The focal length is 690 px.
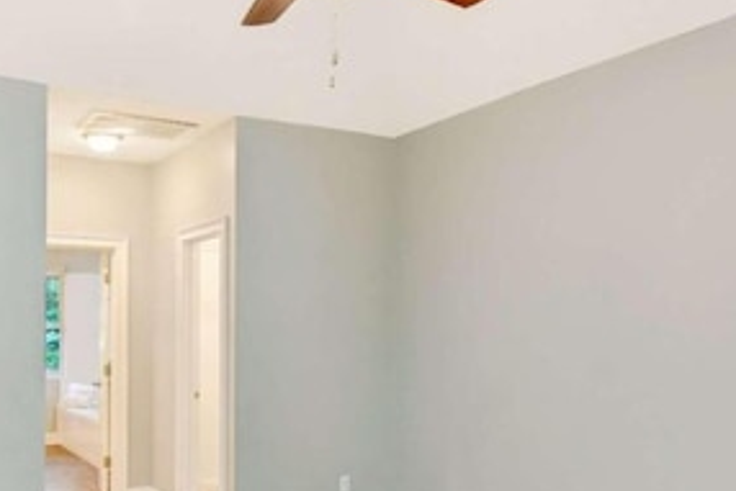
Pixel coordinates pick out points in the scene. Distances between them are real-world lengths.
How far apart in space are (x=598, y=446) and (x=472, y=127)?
6.87 ft

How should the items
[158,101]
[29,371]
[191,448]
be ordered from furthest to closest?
[191,448] → [158,101] → [29,371]

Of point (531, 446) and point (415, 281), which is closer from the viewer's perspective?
point (531, 446)

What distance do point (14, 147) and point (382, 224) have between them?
2.65 meters

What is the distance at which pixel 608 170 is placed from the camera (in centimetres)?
416

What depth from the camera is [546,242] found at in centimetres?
440

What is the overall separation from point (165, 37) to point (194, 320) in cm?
210

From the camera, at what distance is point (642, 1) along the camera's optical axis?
3773 mm

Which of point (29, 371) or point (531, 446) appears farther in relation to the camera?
point (531, 446)

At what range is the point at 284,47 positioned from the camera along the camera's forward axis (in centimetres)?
418

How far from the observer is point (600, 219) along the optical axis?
4168mm

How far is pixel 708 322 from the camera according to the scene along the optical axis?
3.71 meters

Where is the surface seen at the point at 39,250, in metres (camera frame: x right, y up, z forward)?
(-1.85, -0.02, 3.60)

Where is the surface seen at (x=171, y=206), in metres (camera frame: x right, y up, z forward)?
(-1.55, 0.30, 5.24)

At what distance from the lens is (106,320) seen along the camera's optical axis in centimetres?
533

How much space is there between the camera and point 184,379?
486cm

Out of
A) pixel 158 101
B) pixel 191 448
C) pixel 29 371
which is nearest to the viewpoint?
pixel 29 371

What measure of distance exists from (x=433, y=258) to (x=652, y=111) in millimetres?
1574

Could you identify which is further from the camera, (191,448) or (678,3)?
(191,448)

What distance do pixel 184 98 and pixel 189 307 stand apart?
159 cm

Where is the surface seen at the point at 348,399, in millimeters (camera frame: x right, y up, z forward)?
(-171, -1100, 4908)

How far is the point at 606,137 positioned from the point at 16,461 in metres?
3.64

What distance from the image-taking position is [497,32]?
4.18 m
